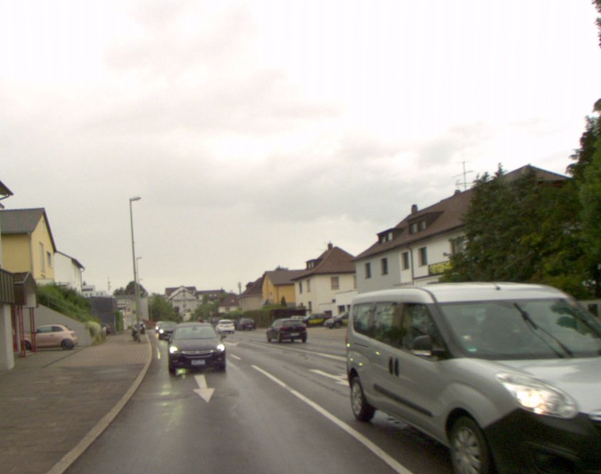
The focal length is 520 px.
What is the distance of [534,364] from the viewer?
19.0 ft

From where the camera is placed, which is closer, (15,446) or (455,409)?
(455,409)

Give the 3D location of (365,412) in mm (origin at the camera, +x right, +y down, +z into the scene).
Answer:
(840, 2370, 7053)

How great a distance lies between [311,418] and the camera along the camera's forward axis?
8.11 m

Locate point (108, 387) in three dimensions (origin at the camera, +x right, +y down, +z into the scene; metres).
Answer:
(-4.71, 3.64, 11.84)

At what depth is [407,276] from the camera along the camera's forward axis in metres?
45.2

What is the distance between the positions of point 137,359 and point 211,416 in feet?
43.2

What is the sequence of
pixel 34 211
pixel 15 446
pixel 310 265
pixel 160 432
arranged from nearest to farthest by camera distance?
pixel 15 446, pixel 160 432, pixel 34 211, pixel 310 265

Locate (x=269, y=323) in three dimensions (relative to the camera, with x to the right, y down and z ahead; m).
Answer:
(-4.34, 11.15, 66.58)

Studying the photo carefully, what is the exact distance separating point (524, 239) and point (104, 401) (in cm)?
2186

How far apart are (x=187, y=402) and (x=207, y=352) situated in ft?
15.1

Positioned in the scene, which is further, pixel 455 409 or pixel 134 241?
pixel 134 241

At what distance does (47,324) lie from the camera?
31.7m

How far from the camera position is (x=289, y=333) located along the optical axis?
1166 inches

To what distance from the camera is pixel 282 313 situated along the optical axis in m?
65.5

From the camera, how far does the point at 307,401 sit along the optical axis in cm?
1002

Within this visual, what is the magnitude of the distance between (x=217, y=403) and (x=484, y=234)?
70.7 feet

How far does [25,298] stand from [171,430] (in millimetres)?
17553

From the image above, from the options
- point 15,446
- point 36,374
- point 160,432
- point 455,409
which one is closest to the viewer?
point 455,409

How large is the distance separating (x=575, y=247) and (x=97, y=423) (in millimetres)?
20843

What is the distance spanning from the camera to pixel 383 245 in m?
52.3

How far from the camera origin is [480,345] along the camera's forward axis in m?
6.35

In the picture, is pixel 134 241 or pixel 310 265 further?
pixel 310 265
